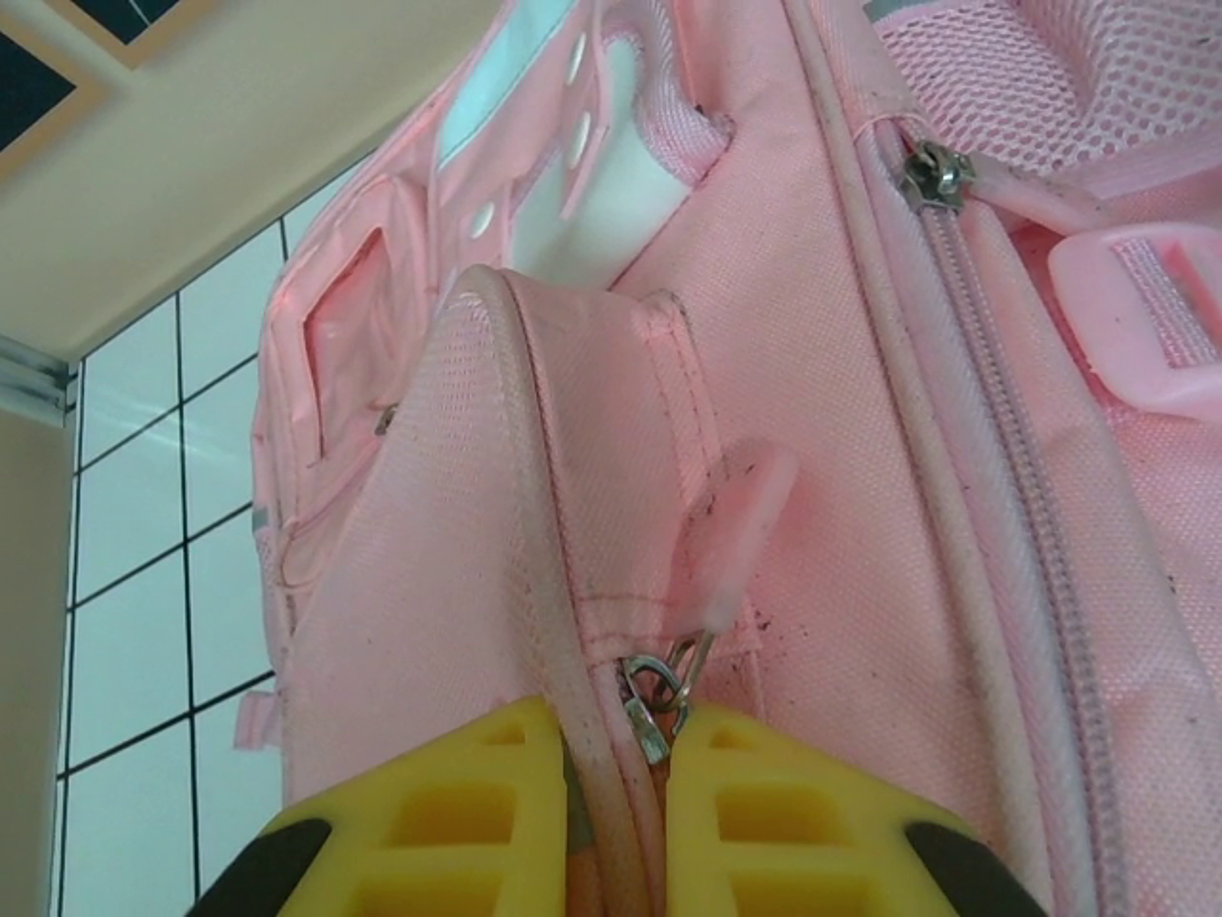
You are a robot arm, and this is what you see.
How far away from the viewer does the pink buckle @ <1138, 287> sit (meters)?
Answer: About 0.126 m
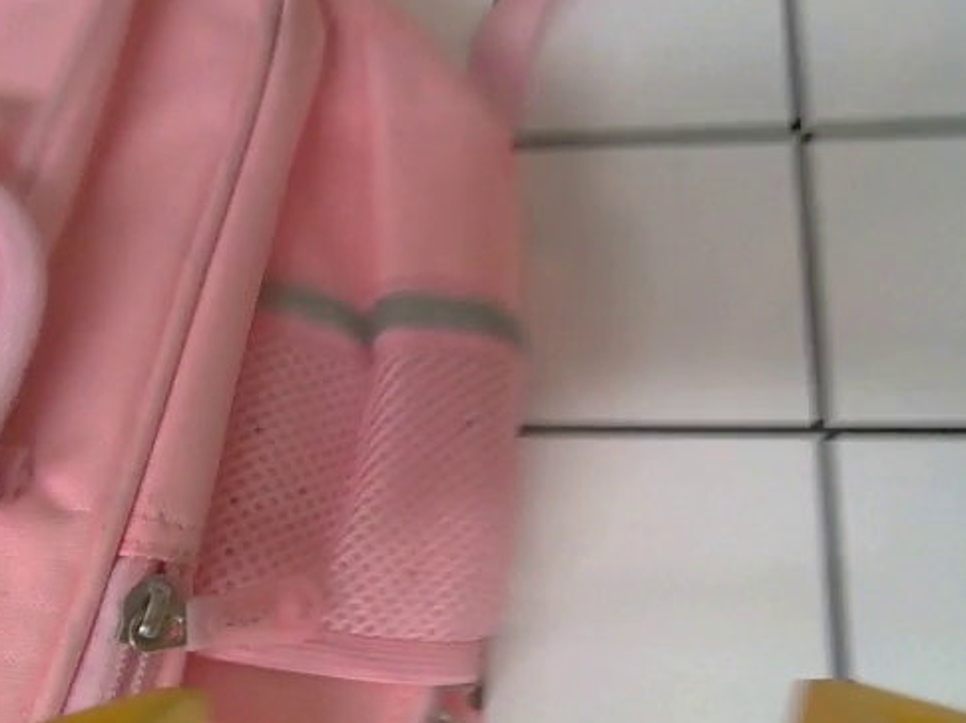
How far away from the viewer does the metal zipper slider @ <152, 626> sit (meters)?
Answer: About 0.141 m
